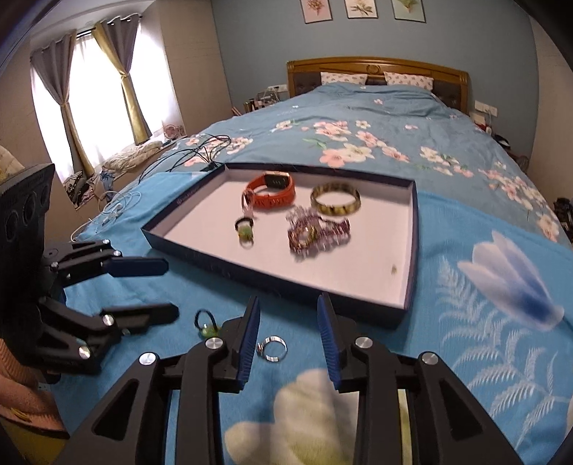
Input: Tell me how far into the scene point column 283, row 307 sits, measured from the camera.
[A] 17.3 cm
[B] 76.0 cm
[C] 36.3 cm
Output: [A]
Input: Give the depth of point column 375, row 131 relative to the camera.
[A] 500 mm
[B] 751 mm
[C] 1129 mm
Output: [B]
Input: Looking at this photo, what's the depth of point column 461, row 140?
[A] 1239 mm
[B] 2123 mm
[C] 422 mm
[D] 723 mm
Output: [D]
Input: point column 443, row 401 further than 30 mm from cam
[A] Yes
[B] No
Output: [A]
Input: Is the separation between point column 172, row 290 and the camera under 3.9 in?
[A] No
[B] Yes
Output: [A]
